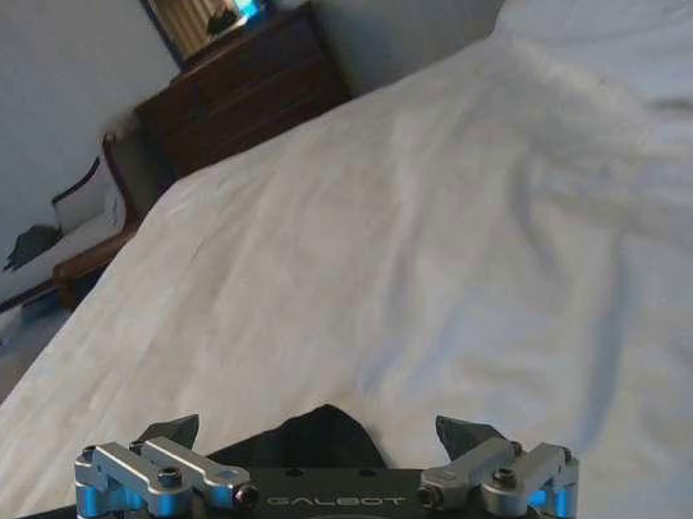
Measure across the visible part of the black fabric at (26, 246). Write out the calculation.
True span: about 42.0 cm
Edges: (8, 259), (55, 227)
Apparent span = sqrt((55 - 8)^2 + (259 - 227)^2) = 57 px
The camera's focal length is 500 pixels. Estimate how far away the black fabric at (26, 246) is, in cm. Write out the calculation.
Depth = focal length * true span / apparent span = 500 * 42.0 / 57 = 368.4 cm
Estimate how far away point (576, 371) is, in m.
0.341
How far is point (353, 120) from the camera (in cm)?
117.7
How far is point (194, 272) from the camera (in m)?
0.834
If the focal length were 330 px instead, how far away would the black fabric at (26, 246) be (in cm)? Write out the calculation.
Depth = focal length * true span / apparent span = 330 * 42.0 / 57 = 243.2 cm
